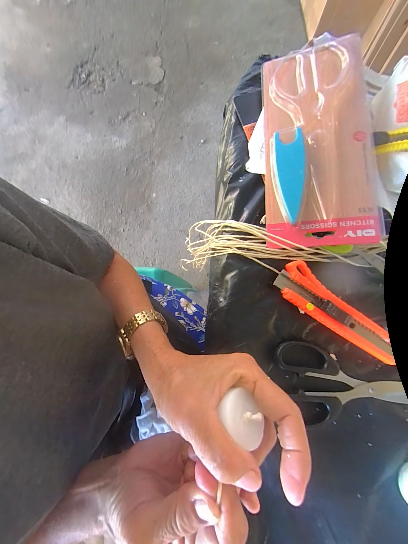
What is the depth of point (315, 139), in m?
0.21
